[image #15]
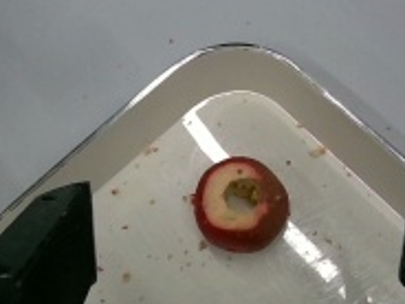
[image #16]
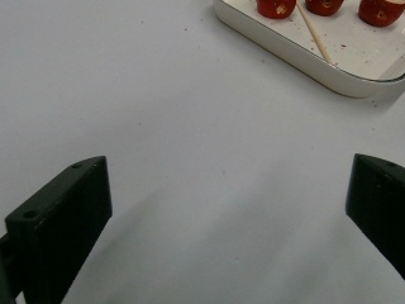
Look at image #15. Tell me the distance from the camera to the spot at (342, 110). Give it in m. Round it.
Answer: 0.15 metres.
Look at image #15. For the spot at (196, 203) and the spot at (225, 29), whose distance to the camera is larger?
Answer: The spot at (225, 29).
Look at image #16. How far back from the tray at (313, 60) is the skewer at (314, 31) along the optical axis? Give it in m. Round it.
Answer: 0.04 metres.
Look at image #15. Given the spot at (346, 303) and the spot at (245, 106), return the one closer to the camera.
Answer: The spot at (346, 303).
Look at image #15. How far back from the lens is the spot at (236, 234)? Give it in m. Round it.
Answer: 0.14 metres.
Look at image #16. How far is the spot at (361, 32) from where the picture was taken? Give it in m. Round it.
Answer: 0.21 metres.
